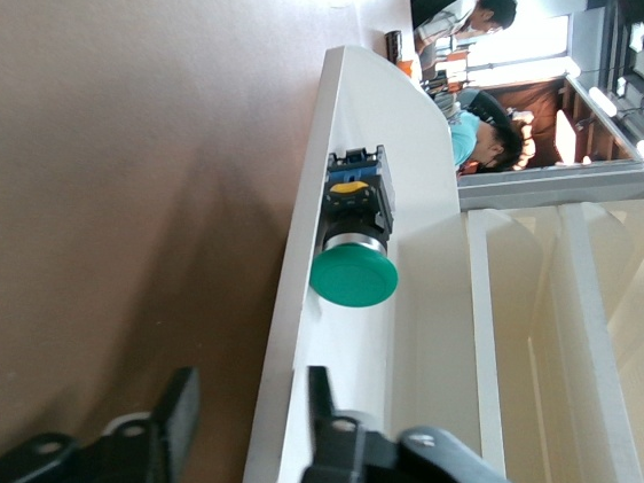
required lateral move for the button near x=356, y=239 ... Right.
depth at the button near x=356, y=239 ... 20.2 cm.
gripper-frame vertical shift to the button near x=356, y=239 ... 5.1 cm up.
